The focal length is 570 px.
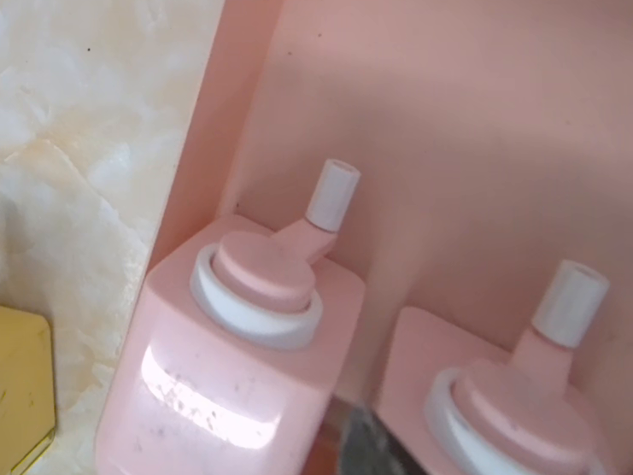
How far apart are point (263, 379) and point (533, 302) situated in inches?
3.91

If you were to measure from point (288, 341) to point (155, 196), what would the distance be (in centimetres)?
10.1

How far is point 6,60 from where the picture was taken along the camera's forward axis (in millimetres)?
224

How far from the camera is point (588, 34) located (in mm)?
186

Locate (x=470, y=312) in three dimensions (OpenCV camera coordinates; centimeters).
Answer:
(4.5, 2.0, 21.3)

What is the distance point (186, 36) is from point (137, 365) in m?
0.116

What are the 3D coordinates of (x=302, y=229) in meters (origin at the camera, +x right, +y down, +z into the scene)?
(-0.005, -0.003, 0.190)

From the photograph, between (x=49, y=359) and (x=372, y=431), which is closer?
(x=372, y=431)

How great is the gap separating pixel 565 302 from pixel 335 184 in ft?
0.216

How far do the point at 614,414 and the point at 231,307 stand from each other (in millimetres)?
126

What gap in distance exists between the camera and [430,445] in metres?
0.150

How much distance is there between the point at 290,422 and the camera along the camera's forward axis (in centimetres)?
14.9

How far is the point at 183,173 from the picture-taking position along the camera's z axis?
0.182m

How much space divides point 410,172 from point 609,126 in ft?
0.175

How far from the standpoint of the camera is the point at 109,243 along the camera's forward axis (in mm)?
237

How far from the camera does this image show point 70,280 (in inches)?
9.71

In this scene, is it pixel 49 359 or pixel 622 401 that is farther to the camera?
pixel 49 359

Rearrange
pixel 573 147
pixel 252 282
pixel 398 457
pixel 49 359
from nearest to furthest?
pixel 398 457 < pixel 252 282 < pixel 573 147 < pixel 49 359

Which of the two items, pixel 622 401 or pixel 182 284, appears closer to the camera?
pixel 182 284

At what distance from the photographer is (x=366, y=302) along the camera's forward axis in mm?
219

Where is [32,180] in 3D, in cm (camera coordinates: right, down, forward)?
(-12.6, -2.1, 23.7)

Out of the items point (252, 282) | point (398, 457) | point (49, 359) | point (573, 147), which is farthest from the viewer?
point (49, 359)

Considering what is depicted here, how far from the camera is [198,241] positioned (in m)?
0.185
